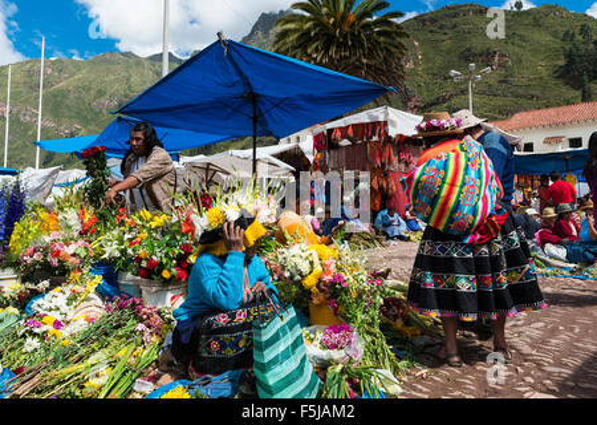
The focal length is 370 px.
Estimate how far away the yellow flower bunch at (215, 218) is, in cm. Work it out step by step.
Edge pixels: (215, 206), (215, 227)
True size ≈ 13.3 cm
Apparent size = 227 − 206 = 21 px
Depth = focal length × true size ÷ apparent size = 370 × 13.3 ÷ 21 = 234.3 cm
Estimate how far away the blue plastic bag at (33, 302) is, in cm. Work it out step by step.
Edge pixels: (42, 292), (28, 315)
True size ≈ 22.7 cm
Apparent size = √((42 − 28)² + (315 − 292)²) = 27 px
Depth = focal length × true size ÷ apparent size = 370 × 22.7 ÷ 27 = 311.1 cm
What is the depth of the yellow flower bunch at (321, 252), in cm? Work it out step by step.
Edge pixels: (308, 246), (337, 257)
True size ≈ 23.1 cm
Apparent size = √((337 − 308)² + (257 − 246)²) = 31 px
Depth = focal length × true size ÷ apparent size = 370 × 23.1 ÷ 31 = 275.7 cm
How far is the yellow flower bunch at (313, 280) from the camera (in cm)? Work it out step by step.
Edge pixels: (318, 266), (311, 292)
True size ≈ 19.2 cm
Apparent size = √((318 − 311)² + (292 − 266)²) = 27 px
Depth = focal length × true size ÷ apparent size = 370 × 19.2 ÷ 27 = 263.1 cm
